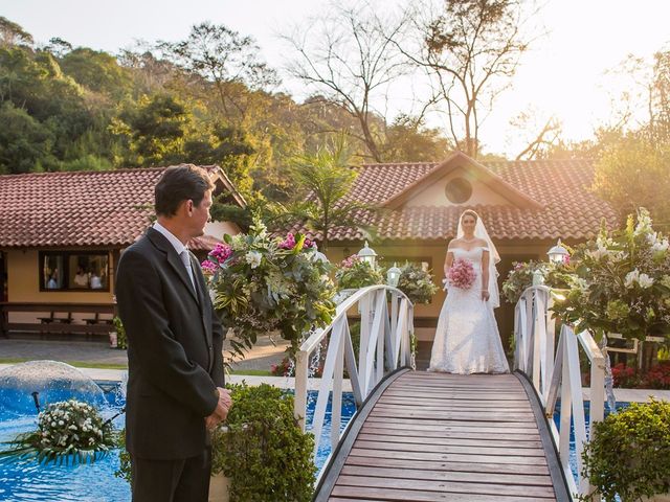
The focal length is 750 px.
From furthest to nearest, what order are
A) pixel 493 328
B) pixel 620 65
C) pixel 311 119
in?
pixel 311 119 > pixel 620 65 > pixel 493 328

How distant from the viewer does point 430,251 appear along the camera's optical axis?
20.3 metres

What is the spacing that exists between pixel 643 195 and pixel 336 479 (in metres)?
13.2

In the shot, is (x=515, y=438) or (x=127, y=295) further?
(x=515, y=438)

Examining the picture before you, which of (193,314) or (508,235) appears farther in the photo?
(508,235)

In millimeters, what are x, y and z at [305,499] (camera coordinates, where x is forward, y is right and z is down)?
(4367, -173, 1443)

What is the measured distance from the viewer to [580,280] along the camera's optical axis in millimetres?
4711

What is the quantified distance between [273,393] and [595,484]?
6.12ft

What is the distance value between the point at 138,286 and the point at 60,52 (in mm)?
61096

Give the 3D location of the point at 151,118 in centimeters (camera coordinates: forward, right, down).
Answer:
(3133, -765, -551)

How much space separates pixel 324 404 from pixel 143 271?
2508 millimetres

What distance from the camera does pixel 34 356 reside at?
55.2 ft

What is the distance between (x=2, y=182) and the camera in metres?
25.9

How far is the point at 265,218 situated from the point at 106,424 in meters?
7.52

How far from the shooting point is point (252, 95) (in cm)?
3869

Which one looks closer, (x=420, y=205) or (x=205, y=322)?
(x=205, y=322)

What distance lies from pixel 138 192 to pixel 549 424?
1944 cm

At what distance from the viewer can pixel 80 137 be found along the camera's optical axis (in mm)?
41062

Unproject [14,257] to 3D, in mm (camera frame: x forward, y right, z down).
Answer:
(22469, -9581, 203)

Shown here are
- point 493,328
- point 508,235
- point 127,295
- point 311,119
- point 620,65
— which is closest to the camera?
point 127,295

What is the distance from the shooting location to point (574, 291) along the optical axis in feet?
15.4

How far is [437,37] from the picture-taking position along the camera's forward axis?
32.8 metres

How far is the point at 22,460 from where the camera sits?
8266 mm
